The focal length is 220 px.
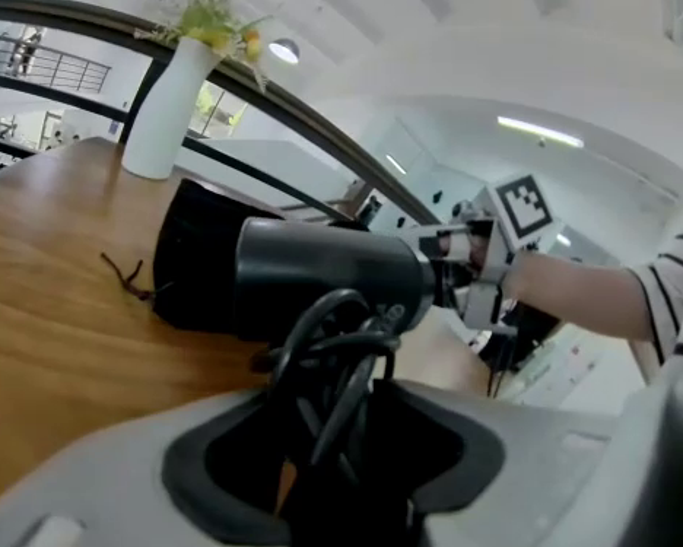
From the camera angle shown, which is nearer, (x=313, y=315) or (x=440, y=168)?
(x=313, y=315)

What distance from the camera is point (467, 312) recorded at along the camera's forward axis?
21.4cm

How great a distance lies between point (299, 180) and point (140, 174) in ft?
6.10

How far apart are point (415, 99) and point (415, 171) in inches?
72.97

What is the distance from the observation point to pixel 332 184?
2.22 metres

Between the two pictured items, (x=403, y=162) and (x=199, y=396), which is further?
(x=403, y=162)

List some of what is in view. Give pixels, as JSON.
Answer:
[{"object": "looped cord", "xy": [336, 334]}]

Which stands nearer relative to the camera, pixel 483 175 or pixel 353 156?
pixel 353 156

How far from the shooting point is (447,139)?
3.39 meters

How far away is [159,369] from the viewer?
0.11 m

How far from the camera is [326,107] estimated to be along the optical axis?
3445 millimetres

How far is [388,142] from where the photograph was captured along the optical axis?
3.29 m

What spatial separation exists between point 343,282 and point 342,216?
72.5cm

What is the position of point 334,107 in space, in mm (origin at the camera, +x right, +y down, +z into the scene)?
(-66, -2891, 3302)

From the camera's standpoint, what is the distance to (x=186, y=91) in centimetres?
24.0

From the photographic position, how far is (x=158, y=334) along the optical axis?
0.13 meters

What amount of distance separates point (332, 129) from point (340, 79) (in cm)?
368.4

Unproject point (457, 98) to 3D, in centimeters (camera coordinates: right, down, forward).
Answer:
(111.6, -163.0, 163.7)
